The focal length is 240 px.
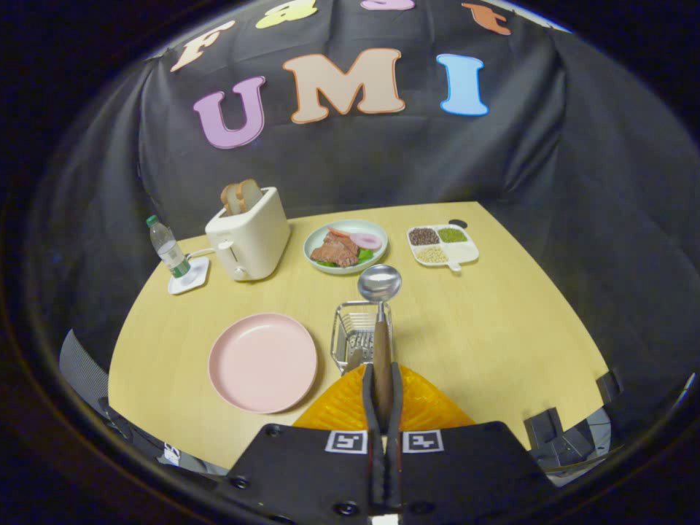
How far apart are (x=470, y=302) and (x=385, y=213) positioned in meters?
0.445

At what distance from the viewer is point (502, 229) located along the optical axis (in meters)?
0.607

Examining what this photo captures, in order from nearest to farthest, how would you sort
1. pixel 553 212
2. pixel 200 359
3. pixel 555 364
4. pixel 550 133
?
pixel 555 364
pixel 200 359
pixel 550 133
pixel 553 212

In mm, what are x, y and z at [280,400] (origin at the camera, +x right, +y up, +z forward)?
(-119, -243, 303)

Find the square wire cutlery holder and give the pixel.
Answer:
(356, 343)

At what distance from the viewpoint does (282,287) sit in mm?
523

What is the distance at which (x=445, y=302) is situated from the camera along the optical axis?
16.78 inches

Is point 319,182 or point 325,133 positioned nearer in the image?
point 325,133

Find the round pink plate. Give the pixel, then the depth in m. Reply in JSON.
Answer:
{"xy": [263, 361], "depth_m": 0.368}

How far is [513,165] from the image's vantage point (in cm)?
62.7

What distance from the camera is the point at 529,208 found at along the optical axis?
721 millimetres

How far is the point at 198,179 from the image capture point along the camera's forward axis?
75.7 centimetres

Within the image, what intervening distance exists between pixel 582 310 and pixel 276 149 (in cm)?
129.2

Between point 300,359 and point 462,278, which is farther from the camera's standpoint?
point 462,278

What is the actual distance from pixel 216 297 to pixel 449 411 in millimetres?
586

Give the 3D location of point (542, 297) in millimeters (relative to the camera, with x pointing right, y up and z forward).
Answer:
(406, -84, 382)

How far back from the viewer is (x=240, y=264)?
504mm

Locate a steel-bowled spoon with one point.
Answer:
[380,296]

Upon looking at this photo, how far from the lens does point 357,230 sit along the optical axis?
2.146 ft

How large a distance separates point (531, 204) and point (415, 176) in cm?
48.6

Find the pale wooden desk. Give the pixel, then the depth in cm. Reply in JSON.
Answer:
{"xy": [496, 328], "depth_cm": 35.5}

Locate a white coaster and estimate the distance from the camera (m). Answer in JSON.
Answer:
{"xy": [195, 278], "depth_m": 0.584}
